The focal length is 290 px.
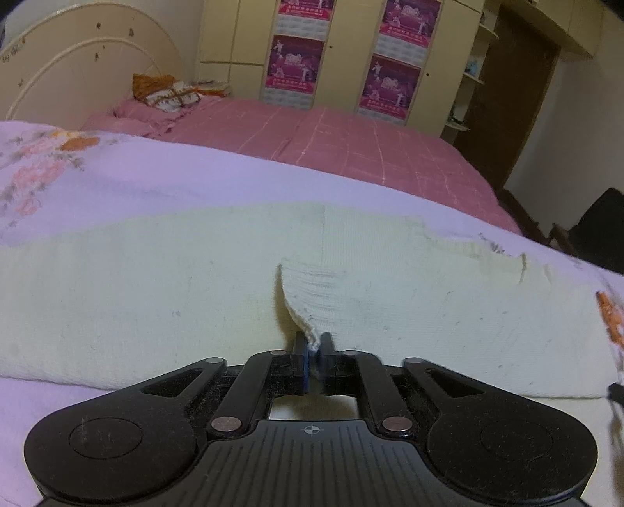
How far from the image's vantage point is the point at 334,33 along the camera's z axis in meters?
1.581

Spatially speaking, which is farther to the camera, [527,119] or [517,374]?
[527,119]

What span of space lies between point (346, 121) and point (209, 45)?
4.473 ft

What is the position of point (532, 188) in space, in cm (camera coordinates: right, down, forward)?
(232.5, -86.4, 235.1)

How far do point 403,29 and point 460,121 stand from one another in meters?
1.128

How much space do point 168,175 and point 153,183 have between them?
1.7 centimetres

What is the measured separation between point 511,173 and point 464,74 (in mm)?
1455

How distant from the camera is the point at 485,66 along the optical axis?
6.088ft

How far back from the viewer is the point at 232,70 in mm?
1799

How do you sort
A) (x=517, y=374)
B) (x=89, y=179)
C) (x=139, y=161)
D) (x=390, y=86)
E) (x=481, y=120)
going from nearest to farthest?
(x=517, y=374) < (x=89, y=179) < (x=139, y=161) < (x=390, y=86) < (x=481, y=120)

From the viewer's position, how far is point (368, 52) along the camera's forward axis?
1.664 metres

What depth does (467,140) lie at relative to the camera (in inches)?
95.07

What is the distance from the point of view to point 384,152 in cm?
113.8

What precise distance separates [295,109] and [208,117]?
1.783 feet

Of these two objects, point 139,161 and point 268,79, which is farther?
point 268,79

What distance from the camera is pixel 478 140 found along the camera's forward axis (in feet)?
7.869

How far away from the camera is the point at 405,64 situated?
169.4 cm

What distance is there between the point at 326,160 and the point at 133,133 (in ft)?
2.509

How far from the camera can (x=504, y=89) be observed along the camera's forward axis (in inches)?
77.49

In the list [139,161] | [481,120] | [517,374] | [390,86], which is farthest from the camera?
[481,120]

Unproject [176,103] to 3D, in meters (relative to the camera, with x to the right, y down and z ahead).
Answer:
(-0.711, -0.872, 1.227)

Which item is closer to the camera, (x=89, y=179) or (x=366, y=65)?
(x=89, y=179)

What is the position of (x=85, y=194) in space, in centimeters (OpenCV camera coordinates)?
(-19.6, -6.5, 19.0)
